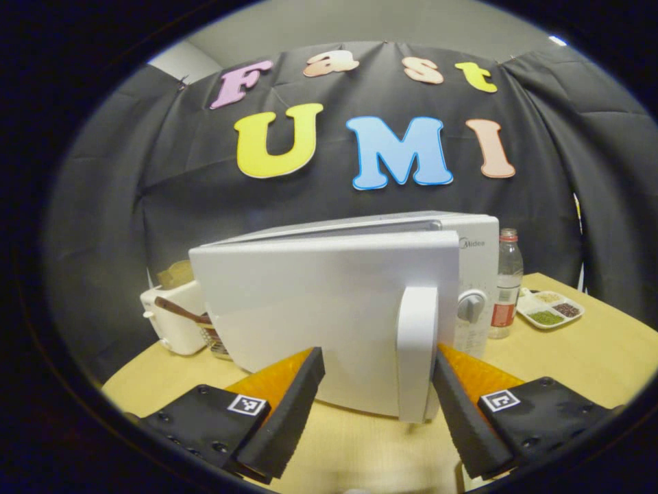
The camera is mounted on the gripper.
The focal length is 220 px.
At what distance from the camera does the microwave near (343,309) appear? In cm, please. Just the number.
Answer:
15.3
How much farther from the viewer is the surface at (338,160) than the surface at (506,256)? In cm, please. Just the number.
Answer:
43.0
how far away is the surface at (221,121) from the camera in this shot
In cm, please. Just the number.
Answer:
71.3
